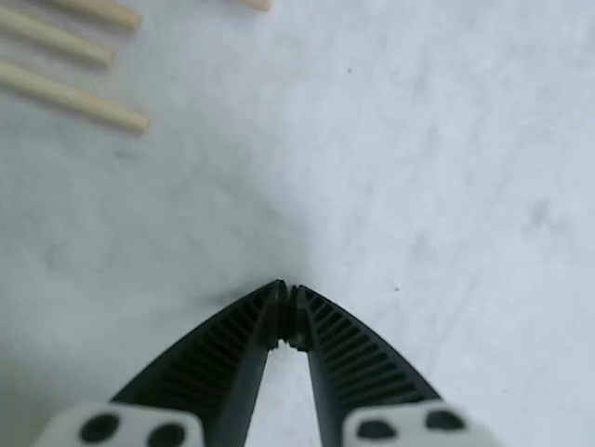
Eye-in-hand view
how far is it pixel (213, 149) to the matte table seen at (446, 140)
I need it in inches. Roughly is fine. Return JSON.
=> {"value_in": 3}
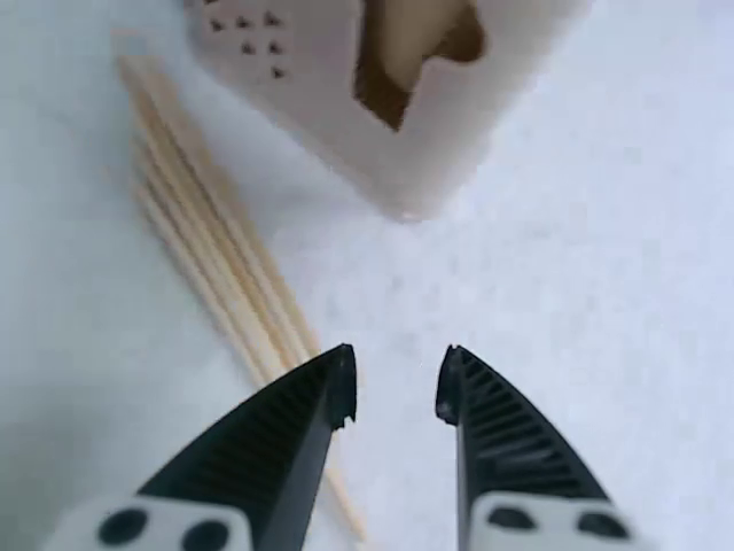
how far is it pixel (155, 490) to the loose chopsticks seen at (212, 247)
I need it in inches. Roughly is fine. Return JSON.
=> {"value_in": 6}
